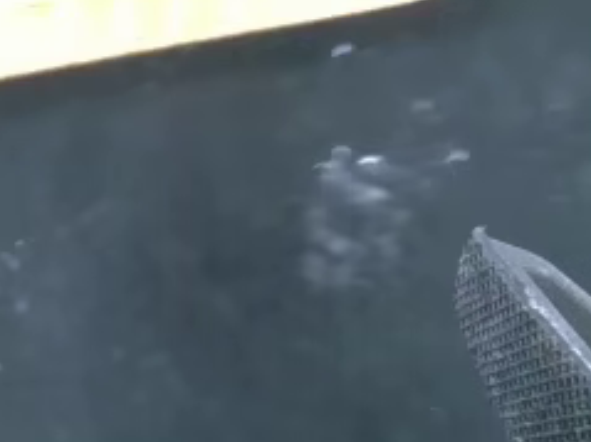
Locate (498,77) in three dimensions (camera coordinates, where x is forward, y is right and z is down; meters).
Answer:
(0.524, 0.114, -0.083)

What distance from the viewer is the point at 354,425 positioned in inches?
16.28

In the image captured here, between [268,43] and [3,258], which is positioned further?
[268,43]

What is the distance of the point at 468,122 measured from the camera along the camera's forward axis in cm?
50.6

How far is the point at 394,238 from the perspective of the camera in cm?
46.4

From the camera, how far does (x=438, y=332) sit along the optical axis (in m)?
0.446

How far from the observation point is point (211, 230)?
17.43 inches

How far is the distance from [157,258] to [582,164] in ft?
0.820

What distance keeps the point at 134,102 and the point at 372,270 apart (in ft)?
0.540

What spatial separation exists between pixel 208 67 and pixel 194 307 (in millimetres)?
151

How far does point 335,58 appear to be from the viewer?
1.663 feet

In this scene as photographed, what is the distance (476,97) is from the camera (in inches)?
20.25

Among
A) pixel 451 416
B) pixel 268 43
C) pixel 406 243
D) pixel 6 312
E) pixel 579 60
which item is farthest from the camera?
pixel 579 60

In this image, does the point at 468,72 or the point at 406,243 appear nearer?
the point at 406,243

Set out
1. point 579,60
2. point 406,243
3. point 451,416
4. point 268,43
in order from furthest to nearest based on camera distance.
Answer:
point 579,60
point 268,43
point 406,243
point 451,416

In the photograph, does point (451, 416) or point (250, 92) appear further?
point (250, 92)

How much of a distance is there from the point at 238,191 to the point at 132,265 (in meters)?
0.075

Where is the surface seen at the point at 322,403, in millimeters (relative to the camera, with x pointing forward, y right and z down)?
(415, 13, 93)

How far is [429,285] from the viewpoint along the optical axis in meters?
0.456

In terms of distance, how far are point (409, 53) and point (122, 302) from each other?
0.234 metres

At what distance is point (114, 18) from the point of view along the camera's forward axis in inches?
16.95

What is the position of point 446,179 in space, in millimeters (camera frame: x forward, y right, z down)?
(487, 81, -22)

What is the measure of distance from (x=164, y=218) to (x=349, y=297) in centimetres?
10.8
